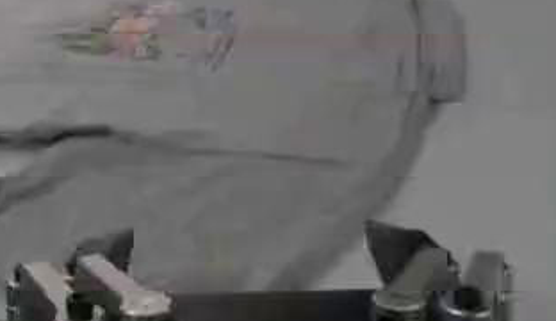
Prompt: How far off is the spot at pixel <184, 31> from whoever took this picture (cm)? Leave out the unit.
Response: 50.6

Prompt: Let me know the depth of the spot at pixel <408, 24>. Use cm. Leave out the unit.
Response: 50.8

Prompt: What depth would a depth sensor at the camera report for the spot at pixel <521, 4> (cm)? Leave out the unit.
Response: 54.8

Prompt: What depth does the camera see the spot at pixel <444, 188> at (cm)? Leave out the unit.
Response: 30.7

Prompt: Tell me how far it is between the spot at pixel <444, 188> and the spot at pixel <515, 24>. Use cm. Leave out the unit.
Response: 26.5

